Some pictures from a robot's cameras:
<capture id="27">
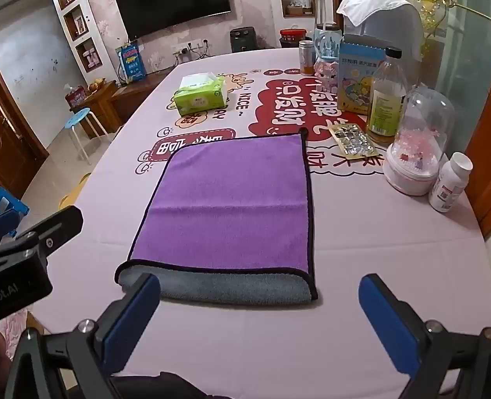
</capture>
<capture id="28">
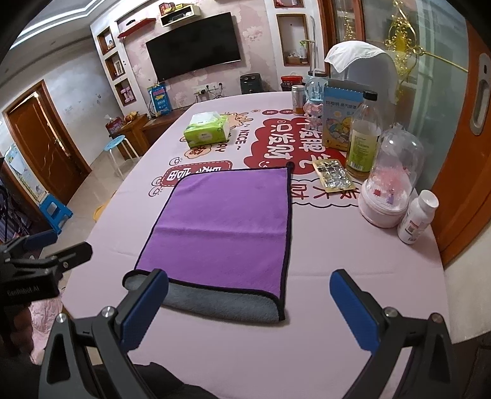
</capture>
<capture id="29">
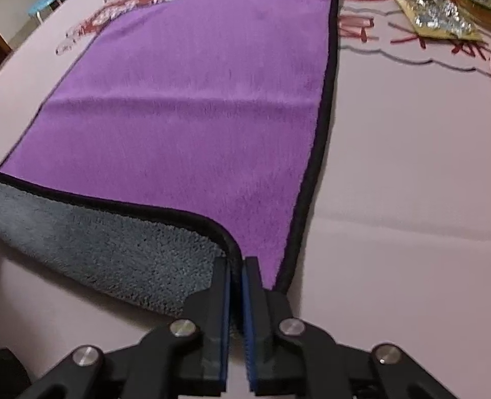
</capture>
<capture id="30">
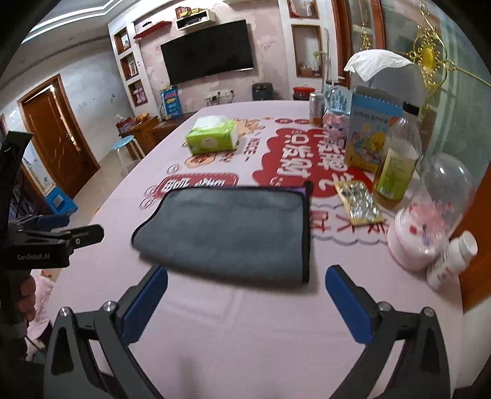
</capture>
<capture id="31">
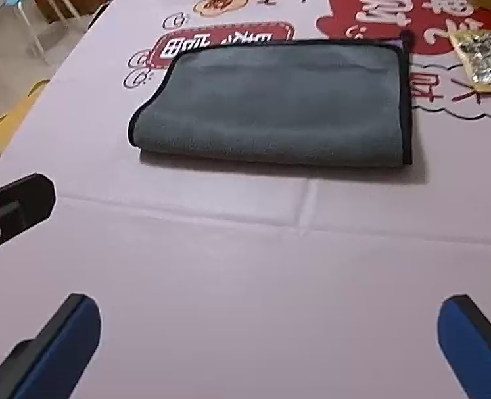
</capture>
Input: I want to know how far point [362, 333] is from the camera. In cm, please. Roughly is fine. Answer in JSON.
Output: {"answer_cm": 29}
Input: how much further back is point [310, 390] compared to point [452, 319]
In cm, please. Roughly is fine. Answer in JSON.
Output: {"answer_cm": 18}
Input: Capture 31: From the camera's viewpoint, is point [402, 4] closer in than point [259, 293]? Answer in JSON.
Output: {"answer": false}
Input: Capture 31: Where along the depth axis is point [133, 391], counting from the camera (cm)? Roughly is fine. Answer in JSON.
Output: {"answer_cm": 31}
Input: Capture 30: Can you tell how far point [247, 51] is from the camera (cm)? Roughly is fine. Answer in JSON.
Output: {"answer_cm": 149}
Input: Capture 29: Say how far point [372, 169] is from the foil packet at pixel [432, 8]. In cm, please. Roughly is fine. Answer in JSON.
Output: {"answer_cm": 21}
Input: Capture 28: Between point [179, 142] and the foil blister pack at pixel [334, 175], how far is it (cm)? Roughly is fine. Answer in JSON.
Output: {"answer_cm": 56}
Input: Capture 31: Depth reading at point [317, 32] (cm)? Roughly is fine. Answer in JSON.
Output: {"answer_cm": 49}
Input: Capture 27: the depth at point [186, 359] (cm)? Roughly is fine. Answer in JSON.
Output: {"answer_cm": 26}
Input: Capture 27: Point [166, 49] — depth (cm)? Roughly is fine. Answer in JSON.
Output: {"answer_cm": 205}
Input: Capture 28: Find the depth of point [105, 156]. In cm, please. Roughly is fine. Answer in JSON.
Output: {"answer_cm": 292}
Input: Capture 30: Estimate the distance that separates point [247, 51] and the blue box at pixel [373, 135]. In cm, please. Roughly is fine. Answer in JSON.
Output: {"answer_cm": 197}
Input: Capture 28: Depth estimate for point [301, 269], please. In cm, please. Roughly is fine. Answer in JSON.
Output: {"answer_cm": 29}
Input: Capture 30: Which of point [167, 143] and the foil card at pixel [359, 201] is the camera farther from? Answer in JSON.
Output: {"answer": "point [167, 143]"}
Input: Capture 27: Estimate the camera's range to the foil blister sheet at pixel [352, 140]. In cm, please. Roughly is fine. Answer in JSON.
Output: {"answer_cm": 44}
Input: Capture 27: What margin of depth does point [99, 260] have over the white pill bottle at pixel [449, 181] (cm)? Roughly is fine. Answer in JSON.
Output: {"answer_cm": 12}
